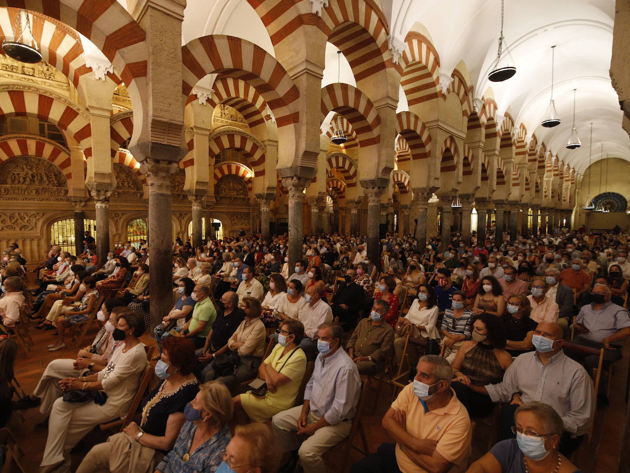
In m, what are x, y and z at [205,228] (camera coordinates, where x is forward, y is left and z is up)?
(12.56, 4.24, 0.30)

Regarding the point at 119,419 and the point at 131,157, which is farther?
the point at 131,157

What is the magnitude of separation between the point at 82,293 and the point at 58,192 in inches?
332

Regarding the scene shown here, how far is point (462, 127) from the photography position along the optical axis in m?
11.1

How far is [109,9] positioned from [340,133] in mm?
8622

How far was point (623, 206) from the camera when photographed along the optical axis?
29894 millimetres

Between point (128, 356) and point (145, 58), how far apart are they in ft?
12.3

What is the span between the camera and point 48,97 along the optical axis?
8425 millimetres

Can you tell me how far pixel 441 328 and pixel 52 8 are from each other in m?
5.87

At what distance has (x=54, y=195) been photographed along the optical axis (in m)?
10.7

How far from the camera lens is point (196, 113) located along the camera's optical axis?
29.2 ft

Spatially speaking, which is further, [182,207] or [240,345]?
[182,207]

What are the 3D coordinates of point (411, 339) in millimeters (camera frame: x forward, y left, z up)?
(3498, -1002, -1074)

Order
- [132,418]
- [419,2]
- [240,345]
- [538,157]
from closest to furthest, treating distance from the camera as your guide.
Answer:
[132,418] < [240,345] < [419,2] < [538,157]

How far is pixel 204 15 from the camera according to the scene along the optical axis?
722 centimetres

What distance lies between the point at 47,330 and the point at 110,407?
12.2ft

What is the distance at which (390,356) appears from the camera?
323 centimetres

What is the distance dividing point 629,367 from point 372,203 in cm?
527

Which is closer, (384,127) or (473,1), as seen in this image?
(384,127)

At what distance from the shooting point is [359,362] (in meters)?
2.80

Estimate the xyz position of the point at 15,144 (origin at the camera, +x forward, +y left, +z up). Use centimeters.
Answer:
(978, 918, 282)

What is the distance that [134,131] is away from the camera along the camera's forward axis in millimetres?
4364

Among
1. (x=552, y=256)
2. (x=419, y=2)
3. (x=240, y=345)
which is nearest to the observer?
(x=240, y=345)
